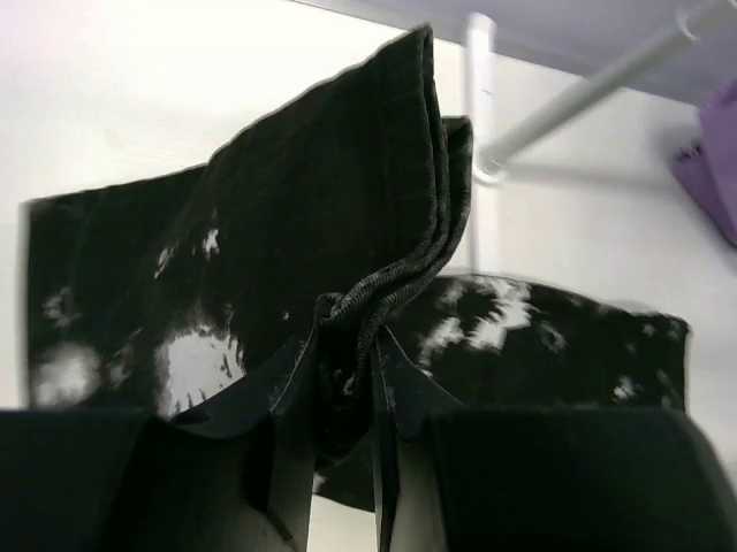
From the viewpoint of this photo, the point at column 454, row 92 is 55 centimeters away.
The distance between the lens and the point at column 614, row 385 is 52 centimeters.
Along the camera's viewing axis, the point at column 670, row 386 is 53 centimeters out.
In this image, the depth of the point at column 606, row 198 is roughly 58 centimeters.
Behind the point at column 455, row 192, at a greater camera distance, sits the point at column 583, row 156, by 45 centimeters.
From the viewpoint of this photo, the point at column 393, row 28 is 54 centimeters away.
